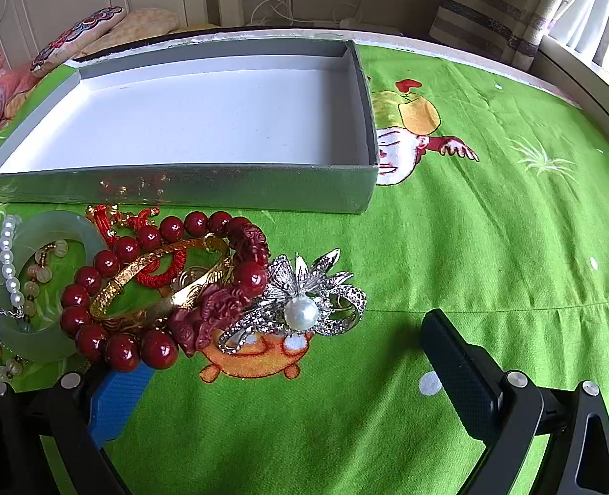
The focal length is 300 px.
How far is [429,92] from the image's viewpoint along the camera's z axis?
22.6cm

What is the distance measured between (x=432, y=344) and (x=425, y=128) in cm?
15.6

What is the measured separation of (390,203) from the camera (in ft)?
0.499

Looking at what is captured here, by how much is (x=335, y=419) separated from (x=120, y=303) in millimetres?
102

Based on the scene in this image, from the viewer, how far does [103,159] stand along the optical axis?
0.169 m

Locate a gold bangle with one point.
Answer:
(166, 276)

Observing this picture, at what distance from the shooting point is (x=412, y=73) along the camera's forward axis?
247 millimetres

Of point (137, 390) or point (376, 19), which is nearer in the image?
point (137, 390)

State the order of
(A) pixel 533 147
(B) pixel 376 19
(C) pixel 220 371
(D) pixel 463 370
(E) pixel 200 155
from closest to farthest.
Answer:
(D) pixel 463 370, (C) pixel 220 371, (E) pixel 200 155, (A) pixel 533 147, (B) pixel 376 19

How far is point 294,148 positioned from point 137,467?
7.12 inches

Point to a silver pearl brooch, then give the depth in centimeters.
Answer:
(301,306), 10.6 centimeters

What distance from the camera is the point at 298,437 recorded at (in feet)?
0.304

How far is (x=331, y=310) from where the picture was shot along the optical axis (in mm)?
114

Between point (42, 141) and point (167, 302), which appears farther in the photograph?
point (42, 141)

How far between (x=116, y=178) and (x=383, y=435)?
16.6cm

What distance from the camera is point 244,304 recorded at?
9.5cm

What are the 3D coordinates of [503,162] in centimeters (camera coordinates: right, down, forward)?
(14.2, -5.8, 17.6)

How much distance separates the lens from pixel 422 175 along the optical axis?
0.164 m

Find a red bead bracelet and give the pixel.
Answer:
(136, 350)

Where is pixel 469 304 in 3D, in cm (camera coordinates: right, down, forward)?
(7.4, 2.6, 11.9)
